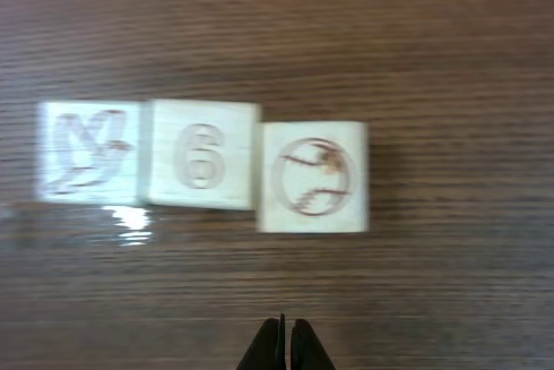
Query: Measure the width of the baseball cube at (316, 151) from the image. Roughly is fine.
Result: 3 centimeters
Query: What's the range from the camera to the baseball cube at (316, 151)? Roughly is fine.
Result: 10 centimeters
